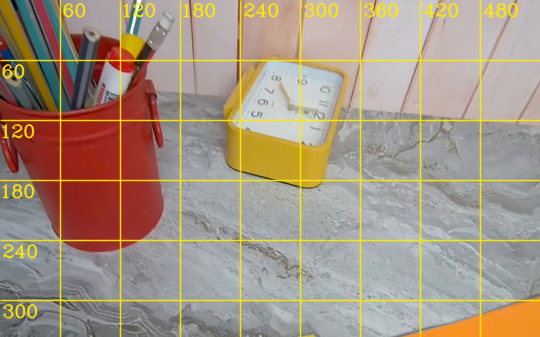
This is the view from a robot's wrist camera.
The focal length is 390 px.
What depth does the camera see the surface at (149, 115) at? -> about 27.6 centimetres
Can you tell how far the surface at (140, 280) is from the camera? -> about 27.7 centimetres
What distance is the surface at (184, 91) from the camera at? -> about 47.3 centimetres
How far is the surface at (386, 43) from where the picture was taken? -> about 44.4 centimetres
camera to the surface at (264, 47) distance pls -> about 44.7 centimetres
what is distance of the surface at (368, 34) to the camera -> about 44.0 centimetres
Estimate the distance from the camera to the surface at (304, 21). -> about 43.4 centimetres
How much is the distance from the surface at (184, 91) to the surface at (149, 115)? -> about 20.4 centimetres
